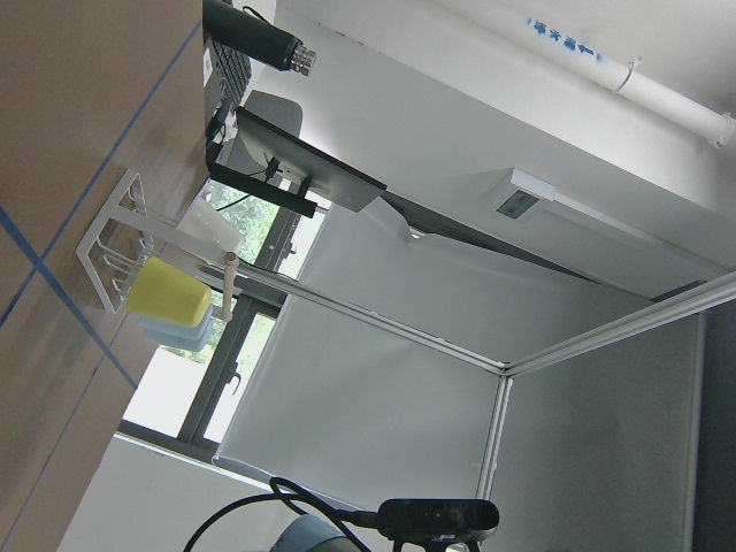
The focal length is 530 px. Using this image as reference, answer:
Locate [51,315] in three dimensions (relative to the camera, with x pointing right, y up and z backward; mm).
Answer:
(-383, -44, -644)

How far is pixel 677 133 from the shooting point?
8.401 ft

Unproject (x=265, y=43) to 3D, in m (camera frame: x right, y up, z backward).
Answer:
(-0.194, 0.444, -1.005)

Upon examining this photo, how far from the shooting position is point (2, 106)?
40.8 centimetres

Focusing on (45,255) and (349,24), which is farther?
(349,24)

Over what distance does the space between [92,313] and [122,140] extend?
278 mm

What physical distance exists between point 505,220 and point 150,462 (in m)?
2.195

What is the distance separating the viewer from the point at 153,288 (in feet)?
2.156

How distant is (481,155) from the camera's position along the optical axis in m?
2.645

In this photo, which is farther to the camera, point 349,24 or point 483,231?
point 483,231

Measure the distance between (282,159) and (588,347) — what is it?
0.796 m

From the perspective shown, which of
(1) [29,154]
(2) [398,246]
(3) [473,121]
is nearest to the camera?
(1) [29,154]

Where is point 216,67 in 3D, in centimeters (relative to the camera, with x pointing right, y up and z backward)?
(-28.9, 40.3, -101.6)

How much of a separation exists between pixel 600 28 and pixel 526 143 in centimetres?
64.5

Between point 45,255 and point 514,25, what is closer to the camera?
point 45,255

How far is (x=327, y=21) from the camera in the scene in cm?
227.6

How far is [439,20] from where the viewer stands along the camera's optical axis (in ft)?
7.978

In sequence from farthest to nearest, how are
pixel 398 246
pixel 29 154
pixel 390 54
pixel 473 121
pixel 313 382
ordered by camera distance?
pixel 398 246 > pixel 313 382 > pixel 473 121 > pixel 390 54 > pixel 29 154

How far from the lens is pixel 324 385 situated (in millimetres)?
2653

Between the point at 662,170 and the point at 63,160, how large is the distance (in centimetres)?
258.5

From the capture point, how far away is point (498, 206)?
287.5cm

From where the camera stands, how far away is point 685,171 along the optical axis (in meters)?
2.501

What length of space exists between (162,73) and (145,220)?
0.189m
